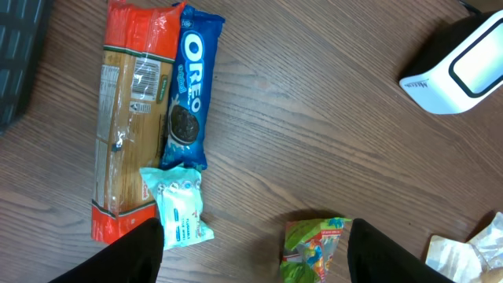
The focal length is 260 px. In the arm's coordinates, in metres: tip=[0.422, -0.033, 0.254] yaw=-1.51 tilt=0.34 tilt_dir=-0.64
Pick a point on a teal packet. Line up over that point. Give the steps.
Teal packet: at (174, 185)
Where the gripper would land: (208, 129)
Error right in the image ≈ -0.045 m
Error up in the image ≈ -0.058 m
Image right, in the arm's axes = (cos(yaw), sin(yaw)) = (cos(-1.51), sin(-1.51)) = (0.061, -0.998)
Image up, in the arm's axes = (-sin(yaw), cos(yaw)) = (0.998, 0.061)
Move = error right × image right + error up × image up = -0.045 × (0.061, -0.998) + (-0.058) × (0.998, 0.061) = (-0.061, 0.041) m
Target = tip + move = (0.422, -0.033) + (-0.061, 0.041) = (0.361, 0.008) m
Distance to move = √((-0.061)² + 0.041²) = 0.073 m
Lined up already (within 0.02 m)? 0.073 ≥ 0.02, so no
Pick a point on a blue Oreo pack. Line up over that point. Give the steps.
Blue Oreo pack: at (201, 23)
Where the gripper would land: (208, 129)
Error right in the image ≈ -0.006 m
Error up in the image ≈ 0.126 m
Image right, in the arm's axes = (cos(yaw), sin(yaw)) = (cos(-1.51), sin(-1.51)) = (0.061, -0.998)
Image up, in the arm's axes = (-sin(yaw), cos(yaw)) = (0.998, 0.061)
Move = error right × image right + error up × image up = -0.006 × (0.061, -0.998) + 0.126 × (0.998, 0.061) = (0.125, 0.014) m
Target = tip + move = (0.422, -0.033) + (0.125, 0.014) = (0.547, -0.019) m
Distance to move = √(0.125² + 0.014²) = 0.126 m
Lined up already (within 0.02 m)? 0.126 ≥ 0.02, so no
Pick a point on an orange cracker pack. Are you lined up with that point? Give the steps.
Orange cracker pack: at (142, 35)
Where the gripper would land: (208, 129)
Error right in the image ≈ -0.068 m
Error up in the image ≈ 0.107 m
Image right, in the arm's axes = (cos(yaw), sin(yaw)) = (cos(-1.51), sin(-1.51)) = (0.061, -0.998)
Image up, in the arm's axes = (-sin(yaw), cos(yaw)) = (0.998, 0.061)
Move = error right × image right + error up × image up = -0.068 × (0.061, -0.998) + 0.107 × (0.998, 0.061) = (0.103, 0.074) m
Target = tip + move = (0.422, -0.033) + (0.103, 0.074) = (0.525, 0.041) m
Distance to move = √(0.103² + 0.074²) = 0.127 m
Lined up (within 0.02 m)? 0.127 ≥ 0.02, so no
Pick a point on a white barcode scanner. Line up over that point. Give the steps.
White barcode scanner: at (453, 75)
Where the gripper would land: (208, 129)
Error right in the image ≈ 0.310 m
Error up in the image ≈ 0.074 m
Image right, in the arm's axes = (cos(yaw), sin(yaw)) = (cos(-1.51), sin(-1.51)) = (0.061, -0.998)
Image up, in the arm's axes = (-sin(yaw), cos(yaw)) = (0.998, 0.061)
Move = error right × image right + error up × image up = 0.310 × (0.061, -0.998) + 0.074 × (0.998, 0.061) = (0.093, -0.305) m
Target = tip + move = (0.422, -0.033) + (0.093, -0.305) = (0.515, -0.338) m
Distance to move = √(0.093² + (-0.305)²) = 0.319 m
Lined up already (within 0.02 m)? 0.319 ≥ 0.02, so no
